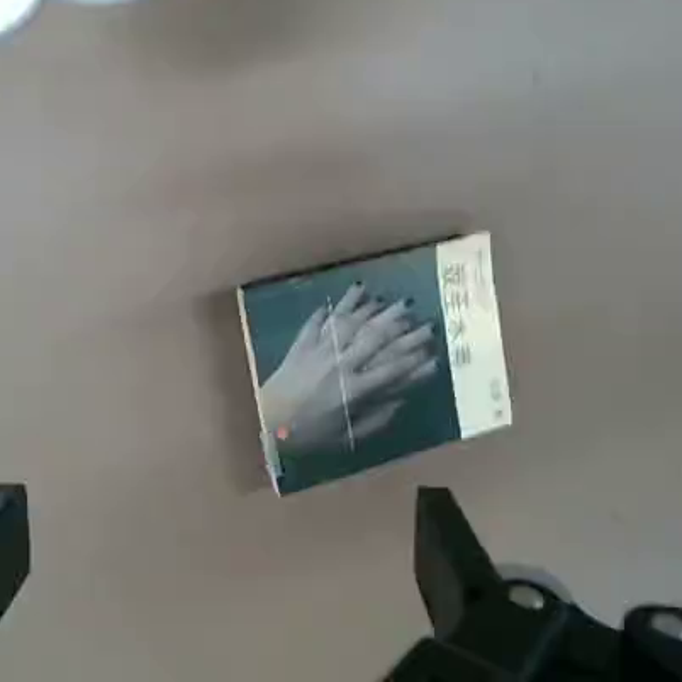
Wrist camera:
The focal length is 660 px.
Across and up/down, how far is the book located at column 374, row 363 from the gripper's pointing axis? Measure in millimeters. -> 89 mm to the right and 55 mm down
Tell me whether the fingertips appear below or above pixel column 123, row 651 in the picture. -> above
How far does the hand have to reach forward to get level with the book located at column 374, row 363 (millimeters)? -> 349 mm
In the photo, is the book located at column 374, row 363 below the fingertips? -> no
